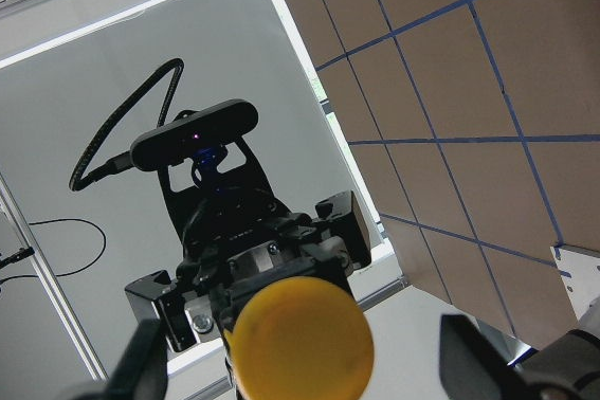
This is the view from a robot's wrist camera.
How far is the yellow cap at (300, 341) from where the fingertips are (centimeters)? 2.5
